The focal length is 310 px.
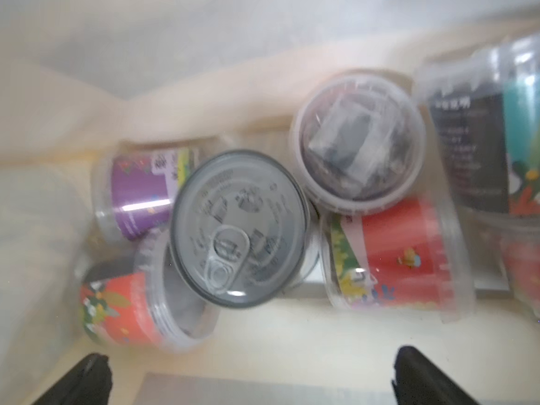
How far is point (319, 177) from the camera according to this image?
175 millimetres

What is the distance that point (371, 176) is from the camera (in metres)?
0.17

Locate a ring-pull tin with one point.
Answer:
(236, 228)

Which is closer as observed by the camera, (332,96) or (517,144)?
(517,144)

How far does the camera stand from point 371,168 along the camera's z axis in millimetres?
173

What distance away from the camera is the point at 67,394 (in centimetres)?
7.5

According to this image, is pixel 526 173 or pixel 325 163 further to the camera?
pixel 325 163

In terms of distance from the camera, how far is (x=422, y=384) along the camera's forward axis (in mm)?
85

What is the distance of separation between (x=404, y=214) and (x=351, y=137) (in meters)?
0.05

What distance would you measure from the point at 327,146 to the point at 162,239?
0.362ft

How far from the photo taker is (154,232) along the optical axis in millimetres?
194

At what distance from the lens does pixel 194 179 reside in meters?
0.17

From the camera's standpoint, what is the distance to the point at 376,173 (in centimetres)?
17.3

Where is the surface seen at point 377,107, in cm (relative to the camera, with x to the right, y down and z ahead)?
(5.7, -4.7, 16.9)

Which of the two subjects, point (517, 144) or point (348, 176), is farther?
point (348, 176)

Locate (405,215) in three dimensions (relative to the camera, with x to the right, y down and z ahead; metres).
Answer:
(0.073, 0.006, 0.174)
